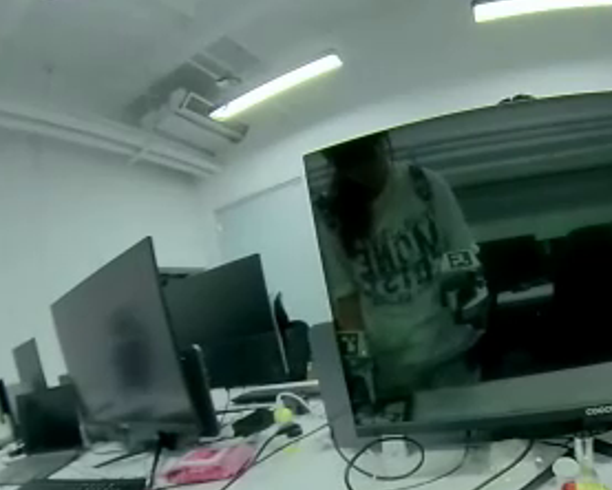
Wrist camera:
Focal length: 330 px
camera-to-point at x=310, y=91 distance ... 327.6 cm
the point at x=279, y=482 compared to the monitor near x=546, y=261, nearer ... The monitor near x=546, y=261
estimated depth of the point at x=500, y=471 ... 31.0 cm
closest to lens, the point at x=317, y=466 or the point at x=131, y=283 ... The point at x=317, y=466
lens-to-point at x=447, y=232 distance ... 33.8 cm
